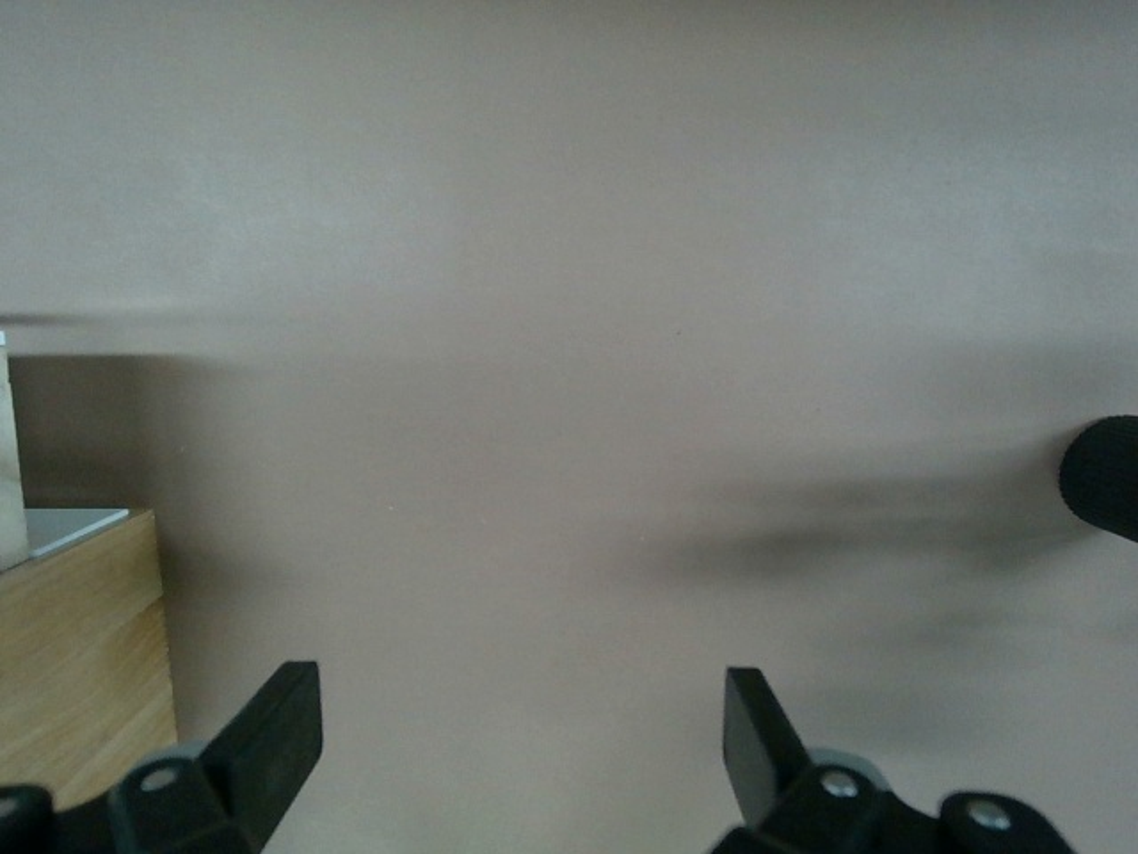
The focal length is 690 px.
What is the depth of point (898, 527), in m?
0.576
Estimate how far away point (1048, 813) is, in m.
0.627
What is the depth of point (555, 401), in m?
0.550
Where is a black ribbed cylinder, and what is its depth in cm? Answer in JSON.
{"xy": [1099, 461], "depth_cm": 53.0}
